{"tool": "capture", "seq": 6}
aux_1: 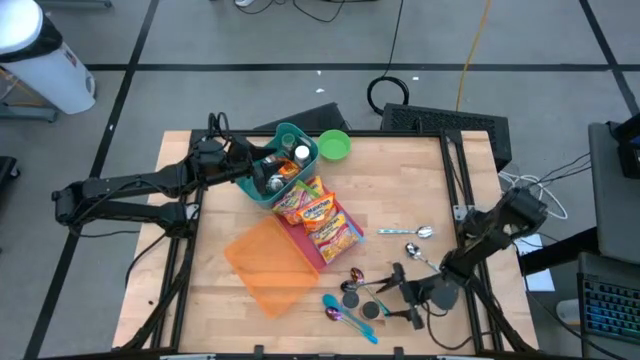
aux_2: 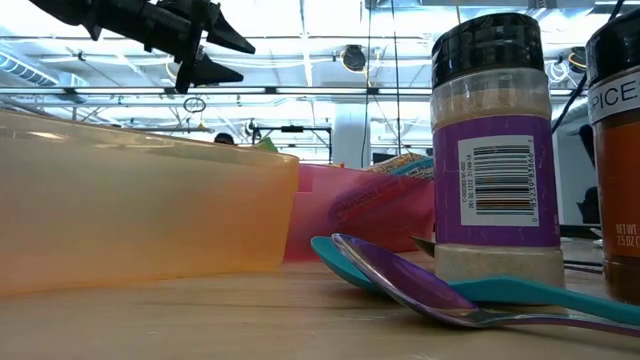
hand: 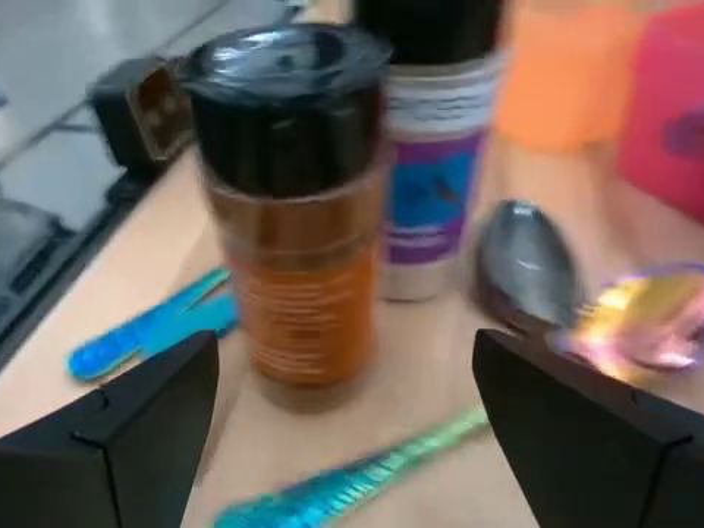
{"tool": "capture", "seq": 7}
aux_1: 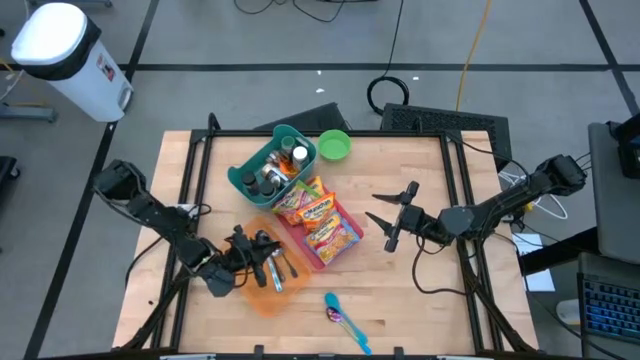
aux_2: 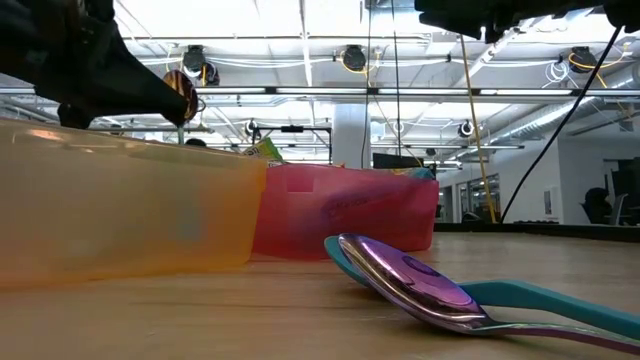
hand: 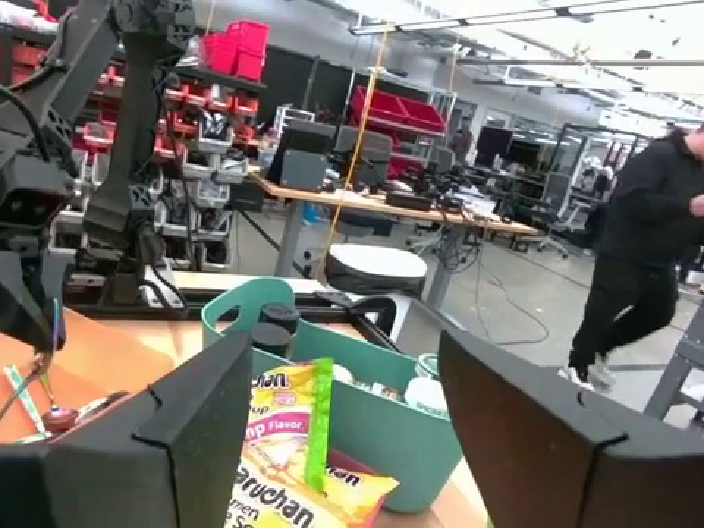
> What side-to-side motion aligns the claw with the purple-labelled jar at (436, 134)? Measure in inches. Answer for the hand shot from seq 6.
Right 1.1 inches
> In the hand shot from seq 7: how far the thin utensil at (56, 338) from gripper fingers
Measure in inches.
11.9 inches
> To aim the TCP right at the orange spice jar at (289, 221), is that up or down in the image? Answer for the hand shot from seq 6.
Up
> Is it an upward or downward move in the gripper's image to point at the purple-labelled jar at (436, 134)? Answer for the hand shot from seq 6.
Up
